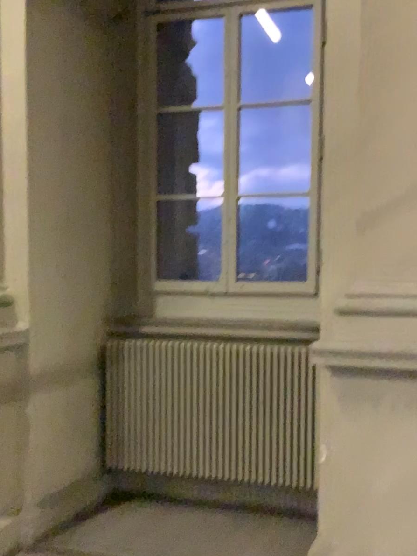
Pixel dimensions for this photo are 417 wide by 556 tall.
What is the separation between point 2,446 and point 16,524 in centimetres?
46

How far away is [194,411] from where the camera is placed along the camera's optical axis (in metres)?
4.92

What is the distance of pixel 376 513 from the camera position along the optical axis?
3.51 metres

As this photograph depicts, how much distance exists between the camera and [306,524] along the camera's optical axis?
15.1 feet

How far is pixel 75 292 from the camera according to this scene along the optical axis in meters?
4.96

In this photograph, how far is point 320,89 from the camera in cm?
388

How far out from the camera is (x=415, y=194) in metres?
3.53

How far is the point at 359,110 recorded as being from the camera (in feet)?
12.0

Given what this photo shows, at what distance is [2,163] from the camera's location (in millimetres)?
4402

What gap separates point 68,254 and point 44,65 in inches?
46.4

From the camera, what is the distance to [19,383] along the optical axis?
4462 mm

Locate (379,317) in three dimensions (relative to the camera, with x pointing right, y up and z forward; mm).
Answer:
(815, -188, 3528)

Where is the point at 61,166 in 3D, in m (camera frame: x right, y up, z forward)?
(-0.94, 0.71, 4.81)

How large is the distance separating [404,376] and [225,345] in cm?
160

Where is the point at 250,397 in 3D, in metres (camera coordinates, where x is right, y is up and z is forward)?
(0.27, -0.78, 4.80)
